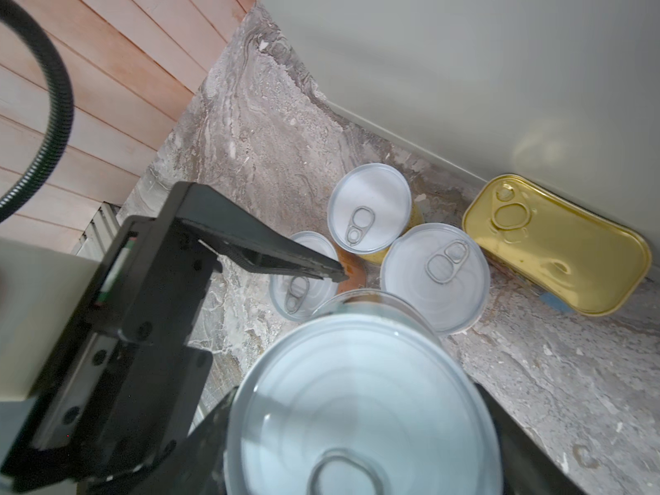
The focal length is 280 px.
gripper opening for the gold tin located at (583, 256) (centimetres) = 5
the can located at (372, 208) span across (centimetres) = 7
range the gold tin located at (583, 256) to the can located at (372, 208) (centimetres) = 14
depth reading for the gold tin located at (583, 256) (centimetres) = 17
